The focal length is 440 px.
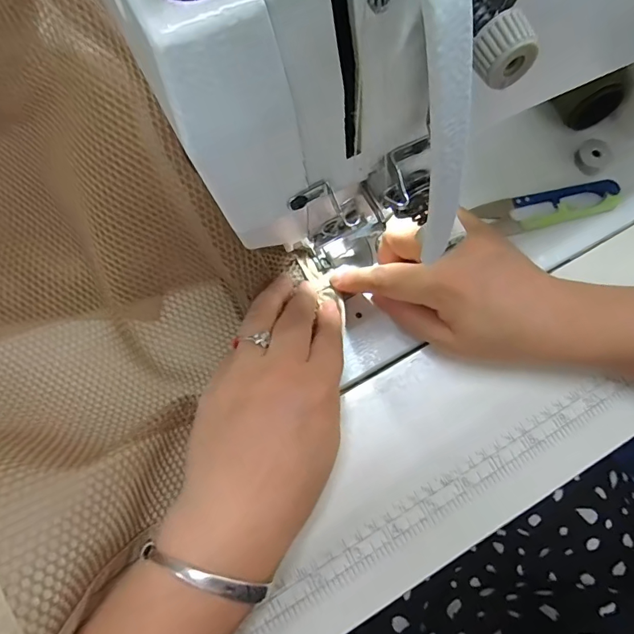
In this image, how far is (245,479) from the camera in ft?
0.685

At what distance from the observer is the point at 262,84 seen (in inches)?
4.43

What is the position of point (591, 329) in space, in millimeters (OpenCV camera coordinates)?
(167, 8, 245)

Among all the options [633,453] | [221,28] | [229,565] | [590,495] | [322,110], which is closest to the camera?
[221,28]

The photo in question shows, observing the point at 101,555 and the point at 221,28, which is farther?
the point at 101,555

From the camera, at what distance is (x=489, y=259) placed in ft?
0.793

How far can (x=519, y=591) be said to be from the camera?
1.190ft

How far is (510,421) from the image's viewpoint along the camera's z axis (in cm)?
26.8

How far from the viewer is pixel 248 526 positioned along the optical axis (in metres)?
0.206

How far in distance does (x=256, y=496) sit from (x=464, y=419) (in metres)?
0.139

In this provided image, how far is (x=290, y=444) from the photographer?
0.211 m

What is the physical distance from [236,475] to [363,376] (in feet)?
0.363

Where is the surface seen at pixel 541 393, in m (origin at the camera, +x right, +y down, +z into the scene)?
(0.148, 0.050, 0.270)

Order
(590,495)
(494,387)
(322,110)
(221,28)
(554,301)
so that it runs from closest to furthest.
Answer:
1. (221,28)
2. (322,110)
3. (554,301)
4. (494,387)
5. (590,495)

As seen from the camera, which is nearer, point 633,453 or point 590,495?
point 590,495

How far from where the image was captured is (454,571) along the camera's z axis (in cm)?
43.9

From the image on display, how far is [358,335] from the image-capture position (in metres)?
0.298

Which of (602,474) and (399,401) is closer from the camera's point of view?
(399,401)

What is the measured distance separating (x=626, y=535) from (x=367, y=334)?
0.336 metres

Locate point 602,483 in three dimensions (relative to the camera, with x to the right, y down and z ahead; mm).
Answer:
(279, 163, 390)

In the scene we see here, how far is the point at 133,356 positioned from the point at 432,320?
183mm

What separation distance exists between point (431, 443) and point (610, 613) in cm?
13.0

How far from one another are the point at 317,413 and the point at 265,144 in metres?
0.131
